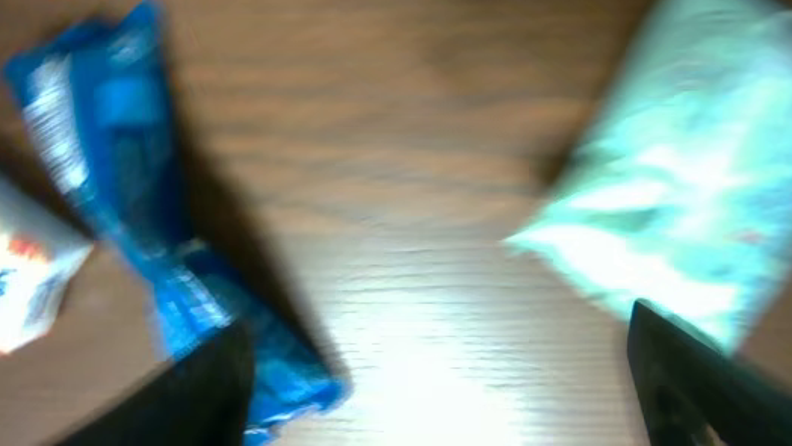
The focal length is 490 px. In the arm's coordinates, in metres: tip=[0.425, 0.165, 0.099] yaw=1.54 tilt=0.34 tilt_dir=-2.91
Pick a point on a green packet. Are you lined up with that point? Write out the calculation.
Green packet: pixel (679, 219)
Going straight down, the gripper lands at: (453, 230)
Offset right in the picture ~ 0.081 m
Offset up in the picture ~ 0.011 m
Picture right, in the arm's axes = (cos(yaw), sin(yaw)) = (cos(1.54), sin(1.54)) = (0.031, 1.000)
Picture up, in the arm's axes = (-sin(yaw), cos(yaw)) = (-1.000, 0.031)
Move = offset right * picture right + offset up * picture up = 0.081 * (0.031, 1.000) + 0.011 * (-1.000, 0.031) = (-0.008, 0.081) m
Target = tip + move = (0.425, 0.165) + (-0.008, 0.081) = (0.417, 0.246) m
Distance to move = sqrt((-0.008)**2 + 0.081**2) = 0.081 m
Lined up (within 0.02 m)? 0.081 >= 0.02, so no
